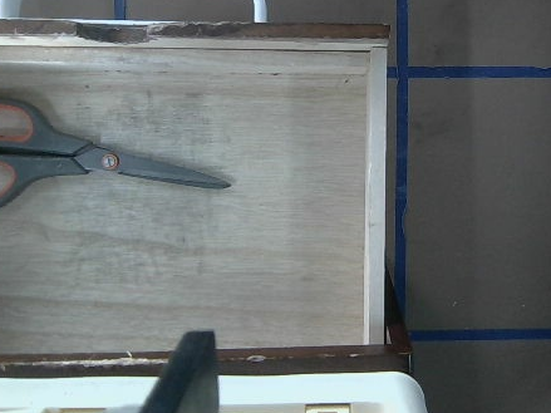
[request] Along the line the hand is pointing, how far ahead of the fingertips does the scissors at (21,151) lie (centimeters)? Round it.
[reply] About 23 cm.
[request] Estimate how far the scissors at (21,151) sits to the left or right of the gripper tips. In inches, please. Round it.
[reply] Roughly 9 in to the left.
